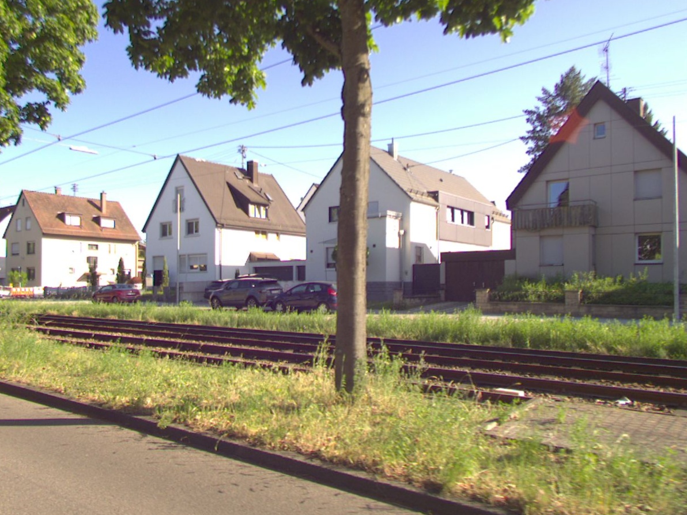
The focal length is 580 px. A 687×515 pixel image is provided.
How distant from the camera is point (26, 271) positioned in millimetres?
61856

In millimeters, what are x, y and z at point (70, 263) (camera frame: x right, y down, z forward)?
(-31045, 667, 62594)

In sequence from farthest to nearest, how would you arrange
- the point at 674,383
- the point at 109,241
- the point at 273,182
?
1. the point at 109,241
2. the point at 273,182
3. the point at 674,383

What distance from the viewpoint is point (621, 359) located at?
38.1ft

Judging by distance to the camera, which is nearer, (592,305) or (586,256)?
(592,305)

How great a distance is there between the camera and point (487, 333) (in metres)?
13.9

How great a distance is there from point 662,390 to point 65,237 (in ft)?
211

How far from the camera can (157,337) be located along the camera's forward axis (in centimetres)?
1781

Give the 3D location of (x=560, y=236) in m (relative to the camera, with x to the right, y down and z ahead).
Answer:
(10.10, -0.95, 28.34)

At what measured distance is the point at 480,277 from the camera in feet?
100

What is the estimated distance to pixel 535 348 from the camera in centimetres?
1277

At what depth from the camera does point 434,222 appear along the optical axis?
120 feet

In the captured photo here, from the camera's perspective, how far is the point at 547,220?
28.5 m

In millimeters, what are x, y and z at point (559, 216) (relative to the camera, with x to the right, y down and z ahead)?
(10010, -1844, 28225)

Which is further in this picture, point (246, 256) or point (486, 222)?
point (246, 256)

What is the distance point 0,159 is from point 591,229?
24.4m

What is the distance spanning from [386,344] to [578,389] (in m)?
5.83

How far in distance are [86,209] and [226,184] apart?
2880 centimetres

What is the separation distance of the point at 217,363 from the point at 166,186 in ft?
127

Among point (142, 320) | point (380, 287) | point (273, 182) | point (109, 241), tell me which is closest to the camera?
point (142, 320)

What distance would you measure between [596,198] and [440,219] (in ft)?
33.6

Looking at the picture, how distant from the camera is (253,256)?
47410mm
